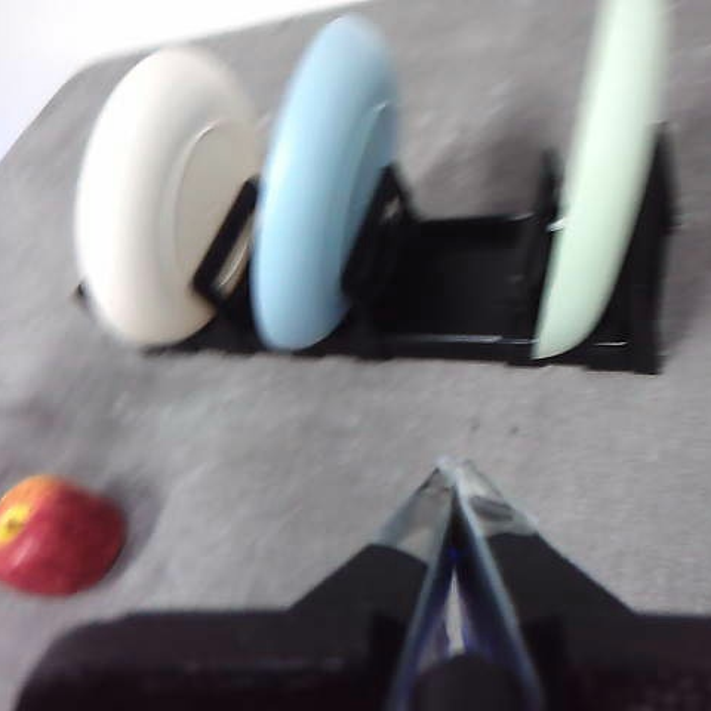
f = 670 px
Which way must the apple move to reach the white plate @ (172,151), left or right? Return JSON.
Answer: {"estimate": "right"}
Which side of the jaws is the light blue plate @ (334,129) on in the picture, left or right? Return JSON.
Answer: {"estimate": "left"}
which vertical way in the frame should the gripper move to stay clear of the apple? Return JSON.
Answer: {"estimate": "up"}
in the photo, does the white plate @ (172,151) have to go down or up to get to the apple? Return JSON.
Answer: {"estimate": "down"}
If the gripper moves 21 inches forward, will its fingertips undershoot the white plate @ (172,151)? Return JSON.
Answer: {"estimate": false}
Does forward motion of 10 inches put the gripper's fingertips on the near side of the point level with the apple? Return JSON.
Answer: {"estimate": false}
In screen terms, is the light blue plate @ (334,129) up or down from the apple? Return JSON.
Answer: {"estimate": "up"}
